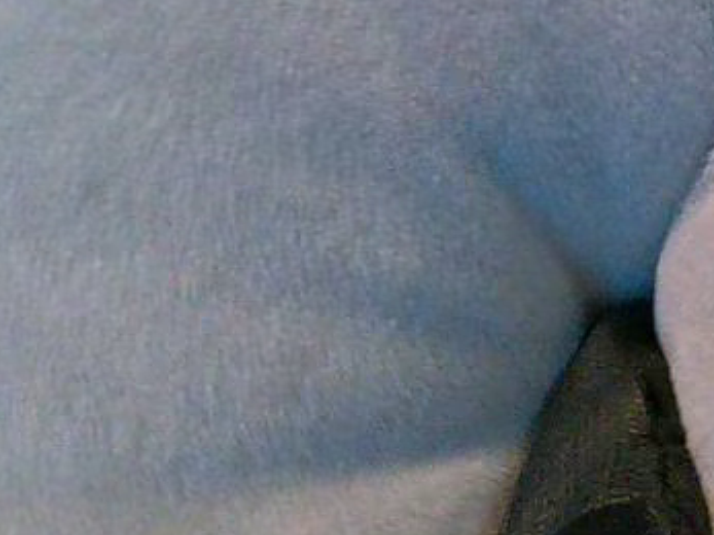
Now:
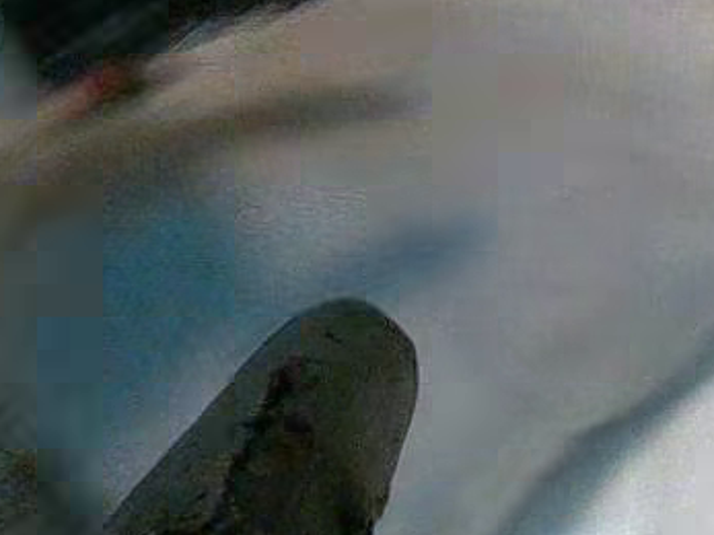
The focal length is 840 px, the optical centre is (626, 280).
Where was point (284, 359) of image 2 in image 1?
on the gripper
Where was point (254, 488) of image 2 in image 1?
on the gripper
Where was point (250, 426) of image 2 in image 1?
on the gripper
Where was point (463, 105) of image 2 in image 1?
out of view
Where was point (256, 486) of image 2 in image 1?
on the gripper
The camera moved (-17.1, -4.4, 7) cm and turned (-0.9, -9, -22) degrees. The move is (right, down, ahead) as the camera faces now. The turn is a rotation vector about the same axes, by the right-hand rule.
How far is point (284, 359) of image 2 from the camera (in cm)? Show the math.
In image 1: it moves with the camera, so can't triangulate
Depth by eye: about 8.1 cm
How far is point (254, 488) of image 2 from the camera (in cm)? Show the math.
In image 1: it moves with the camera, so can't triangulate
Depth by eye: about 6.6 cm
